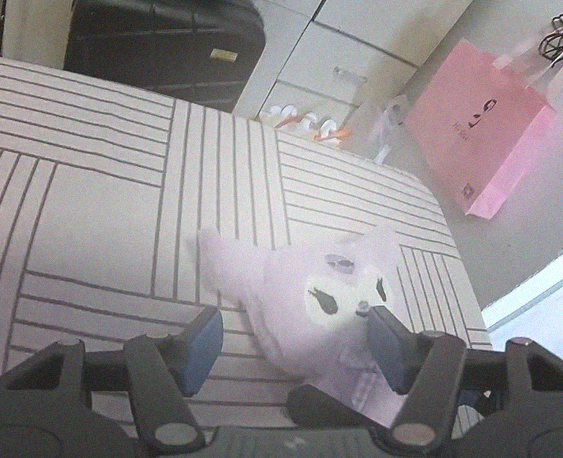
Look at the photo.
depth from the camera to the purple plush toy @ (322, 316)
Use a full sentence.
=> Seen from the camera, the purple plush toy @ (322, 316) lies at a depth of 15.3 centimetres.
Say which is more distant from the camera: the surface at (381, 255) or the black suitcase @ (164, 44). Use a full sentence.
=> Of the surface at (381, 255) and the black suitcase @ (164, 44), the one farther from the camera is the black suitcase @ (164, 44).
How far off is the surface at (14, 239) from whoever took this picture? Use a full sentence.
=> From the viewpoint of this photo, the surface at (14, 239) is 14.3 centimetres away.
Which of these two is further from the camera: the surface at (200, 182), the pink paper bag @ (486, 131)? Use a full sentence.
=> Of the surface at (200, 182) and the pink paper bag @ (486, 131), the more distant from the viewpoint is the pink paper bag @ (486, 131).
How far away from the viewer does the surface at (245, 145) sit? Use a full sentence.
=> The distance between the lens and the surface at (245, 145) is 24.6 centimetres.
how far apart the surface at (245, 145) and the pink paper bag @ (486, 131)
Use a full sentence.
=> Measured in 3D, the distance from the surface at (245, 145) to the pink paper bag @ (486, 131) is 61.4 centimetres.
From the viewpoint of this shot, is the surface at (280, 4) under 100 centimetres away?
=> yes
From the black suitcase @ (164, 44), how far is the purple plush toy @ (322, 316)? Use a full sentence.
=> The distance of the black suitcase @ (164, 44) from the purple plush toy @ (322, 316) is about 60.8 centimetres.
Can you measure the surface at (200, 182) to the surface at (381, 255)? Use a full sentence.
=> In the real scene, the surface at (200, 182) and the surface at (381, 255) are separated by 10.0 centimetres, point to point.
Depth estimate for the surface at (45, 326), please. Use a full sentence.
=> As far as I can tell, the surface at (45, 326) is 13.2 centimetres from the camera.
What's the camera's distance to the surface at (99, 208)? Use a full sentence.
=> Along the camera's viewing axis, the surface at (99, 208) is 17.3 centimetres out.
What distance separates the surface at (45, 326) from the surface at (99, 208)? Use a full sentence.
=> A straight line from the surface at (45, 326) to the surface at (99, 208) would be 6.2 centimetres long.
